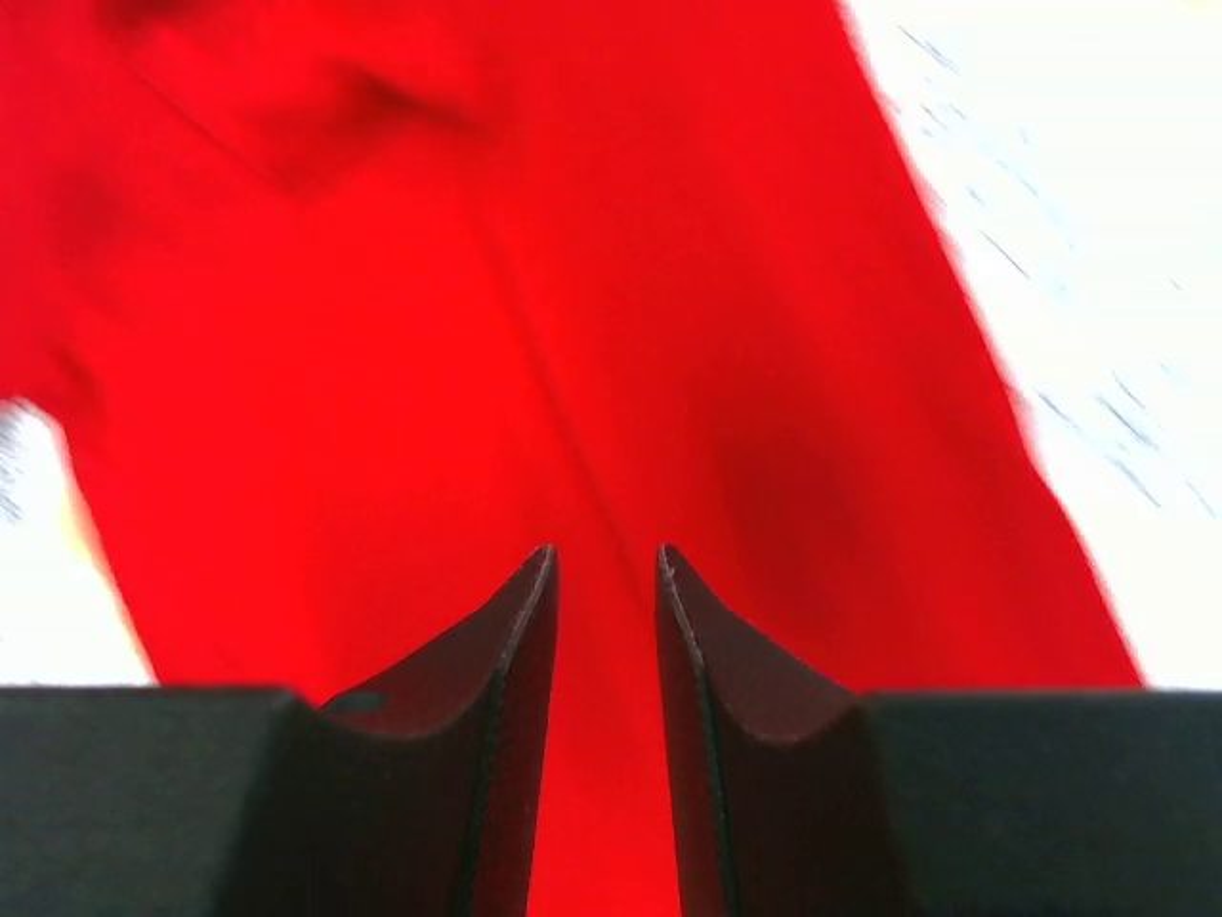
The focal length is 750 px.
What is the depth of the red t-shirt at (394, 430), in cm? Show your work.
Real size ~ 31.3 cm
Endpoints: (111, 559), (916, 193)
Size in pixels = sqrt((916 - 111)**2 + (559 - 193)**2) = 884 px
Depth = focal length * real size / size in pixels = 750 * 31.3 / 884 = 26.6 cm
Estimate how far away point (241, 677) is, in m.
0.281
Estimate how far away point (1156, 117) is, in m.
0.208
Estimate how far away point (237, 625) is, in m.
0.280
